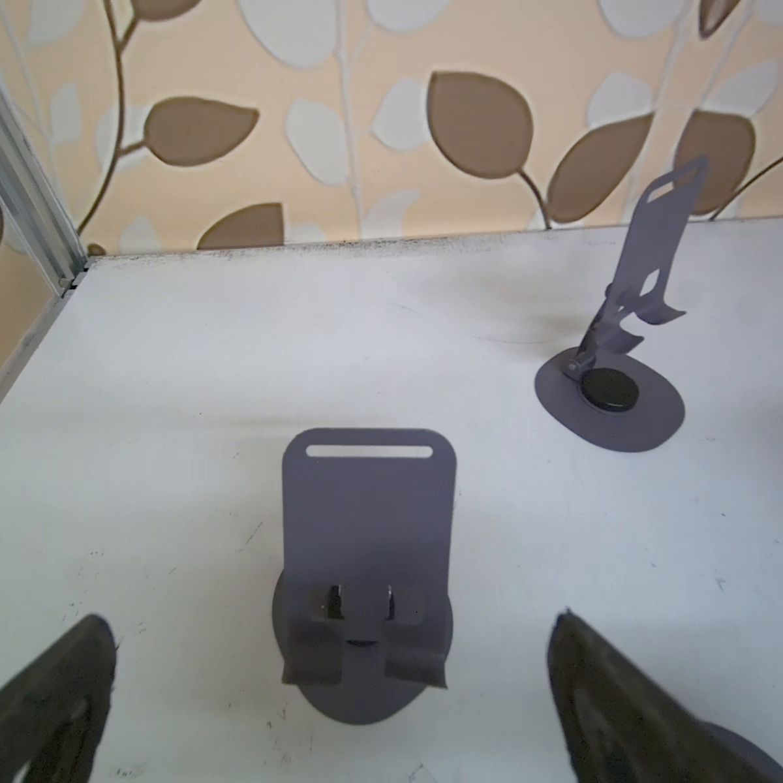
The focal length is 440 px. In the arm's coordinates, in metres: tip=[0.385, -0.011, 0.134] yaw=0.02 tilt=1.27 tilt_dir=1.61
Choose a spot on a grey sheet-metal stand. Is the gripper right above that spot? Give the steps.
Grey sheet-metal stand: at (362, 607)
Going straight down, the gripper lands at: (347, 752)
Gap right in the picture ≈ 0.009 m
Gap up in the picture ≈ 0.028 m
Picture right, in the arm's axes = (cos(yaw), sin(yaw)) = (cos(0.02), sin(0.02)) = (1.000, 0.020)
Picture up, in the arm's axes = (-sin(yaw), cos(yaw)) = (-0.020, 1.000)
Move = gap right × picture right + gap up × picture up = 0.009 × (1.000, 0.020) + 0.028 × (-0.020, 1.000) = (0.008, 0.028) m
Target = tip + move = (0.385, -0.011) + (0.008, 0.028) = (0.393, 0.017) m
Length of the move = √(0.008² + 0.028²) = 0.029 m
Lined up (within 0.02 m)? 0.029 ≥ 0.02, so no
